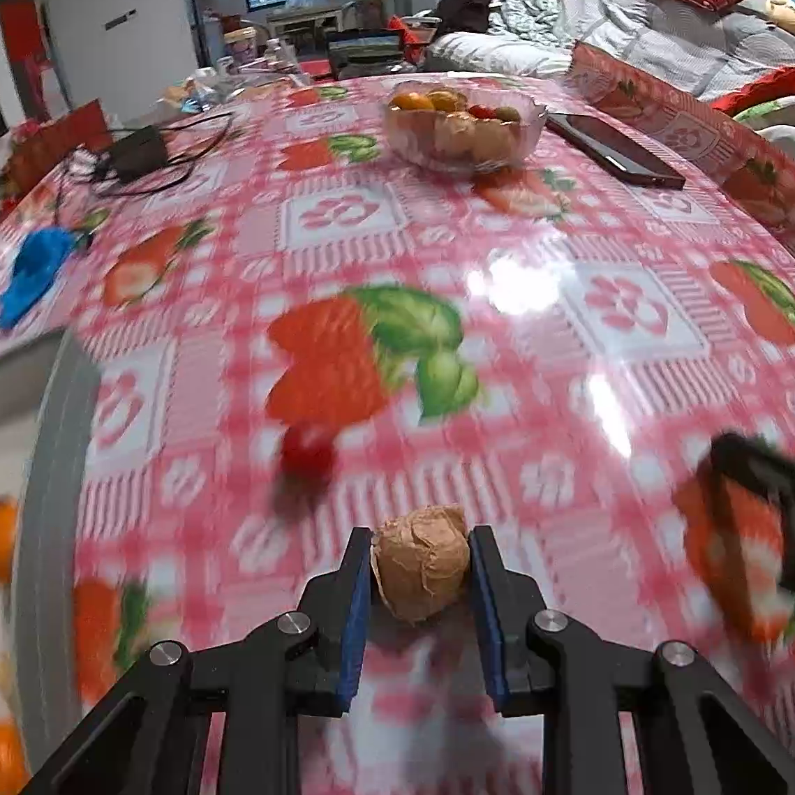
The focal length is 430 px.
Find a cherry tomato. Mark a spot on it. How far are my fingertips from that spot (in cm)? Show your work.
Where the fingertips would meet: at (418, 545), depth ≈ 13.1 cm
Cherry tomato: at (308, 453), depth ≈ 12.7 cm
Ahead = object depth - fingertip depth = 12.7 - 13.1 = -0.4 cm
Right of the fingertips ≈ -3.4 cm
Down from the fingertips ≈ -2.9 cm
Distance = √(ahead² + right² + down²) = √((-0.4)² + (-3.4)² + (-2.9)²) = 4.5 cm
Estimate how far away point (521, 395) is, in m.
0.158
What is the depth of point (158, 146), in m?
0.316
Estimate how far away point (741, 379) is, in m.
0.163
